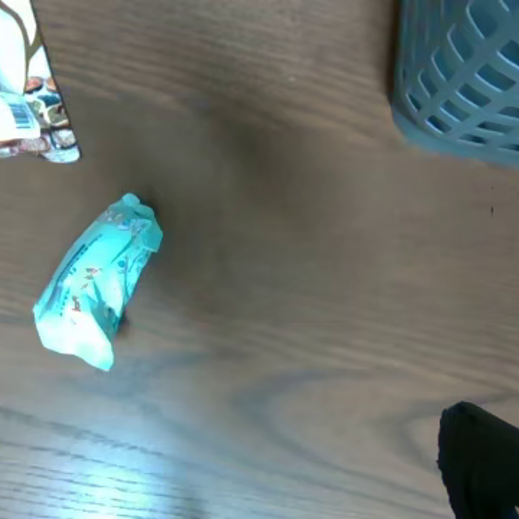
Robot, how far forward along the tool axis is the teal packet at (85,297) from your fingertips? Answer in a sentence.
Moving straight along its axis, the tool tip reaches the level of the teal packet at (85,297) after 18.1cm.
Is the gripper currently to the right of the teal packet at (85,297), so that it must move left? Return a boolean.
True
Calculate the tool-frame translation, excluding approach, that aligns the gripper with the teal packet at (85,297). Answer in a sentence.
To line the gripper up with the teal packet at (85,297) in its own frame, it should move 7.8cm left and 7.7cm down.
